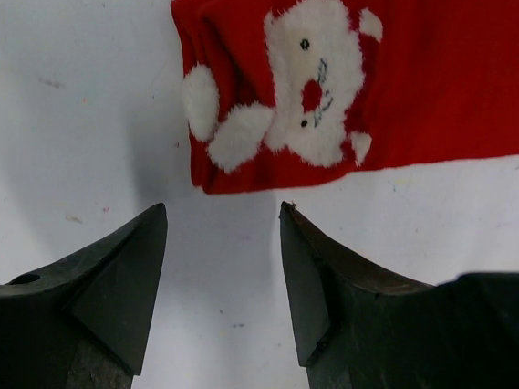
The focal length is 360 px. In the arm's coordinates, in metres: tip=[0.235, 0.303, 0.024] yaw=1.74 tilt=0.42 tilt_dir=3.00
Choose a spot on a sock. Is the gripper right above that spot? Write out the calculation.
Sock: pixel (335, 64)
Spot straight below the gripper: (219, 198)
Gap right in the image ≈ 0.042 m
Gap up in the image ≈ 0.059 m
Image right, in the arm's axes = (cos(yaw), sin(yaw)) = (cos(1.74), sin(1.74)) = (-0.168, 0.986)
Image up, in the arm's axes = (-sin(yaw), cos(yaw)) = (-0.986, -0.168)
Move = gap right × image right + gap up × image up = 0.042 × (-0.168, 0.986) + 0.059 × (-0.986, -0.168) = (-0.065, 0.032) m
Target = tip + move = (0.235, 0.303) + (-0.065, 0.032) = (0.170, 0.335) m
Length of the move = √((-0.065)² + 0.032²) = 0.072 m
Lined up (within 0.02 m)? 0.072 ≥ 0.02, so no
